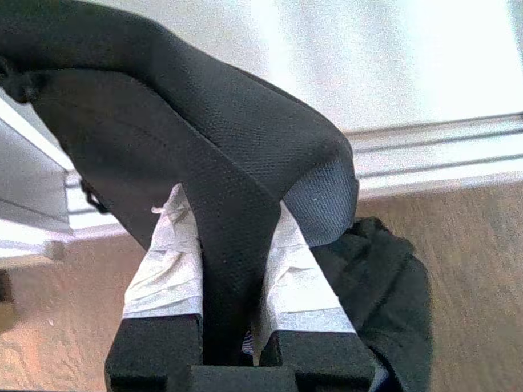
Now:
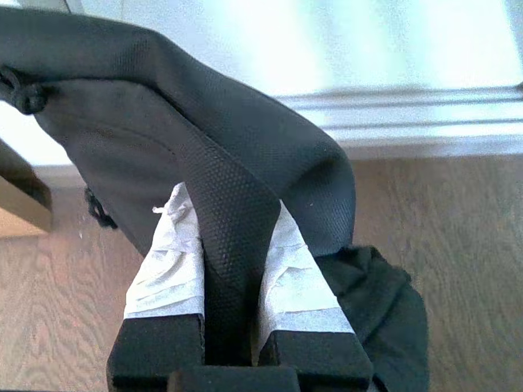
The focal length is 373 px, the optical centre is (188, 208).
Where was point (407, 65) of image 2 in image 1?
[406, 97]
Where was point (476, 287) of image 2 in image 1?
[476, 335]
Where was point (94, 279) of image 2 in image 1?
[73, 371]
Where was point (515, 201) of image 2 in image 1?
[514, 237]
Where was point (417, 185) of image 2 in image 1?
[415, 227]
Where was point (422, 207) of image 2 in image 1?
[420, 253]
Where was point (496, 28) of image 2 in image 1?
[500, 44]
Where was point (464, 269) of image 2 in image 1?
[464, 316]
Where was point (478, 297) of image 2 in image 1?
[478, 345]
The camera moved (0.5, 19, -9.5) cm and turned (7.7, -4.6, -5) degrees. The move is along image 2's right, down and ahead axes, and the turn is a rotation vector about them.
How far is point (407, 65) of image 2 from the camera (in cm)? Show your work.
In image 1: (406, 97)
Lens distortion: small
With the camera's turn undone = (406, 97) rotated by (-7.7, 4.6, 5) degrees = (448, 166)
Disparity in y = 166 - 65 = 101 px
Pixels from centre = 166 - 208 = -42 px
Depth = (focal length × move down - pixels from centre × move ahead) / disparity = (373 × 19 - (-42) × (-9.5)) / 101 = (7087 - 399) / 101 = 6688 / 101 = 66.2 cm
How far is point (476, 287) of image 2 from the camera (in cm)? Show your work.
In image 1: (476, 335)
Lens distortion: small
With the camera's turn undone = (476, 335) rotated by (-7.7, 4.6, 5) degrees = (532, 436)
Disparity in y = 436 - 287 = 149 px
Pixels from centre = 436 - 208 = 228 px
Depth = (focal length × move down - pixels from centre × move ahead) / disparity = (373 × 19 - 228 × (-9.5)) / 149 = (7087 - (-2166)) / 149 = 9253 / 149 = 62.1 cm
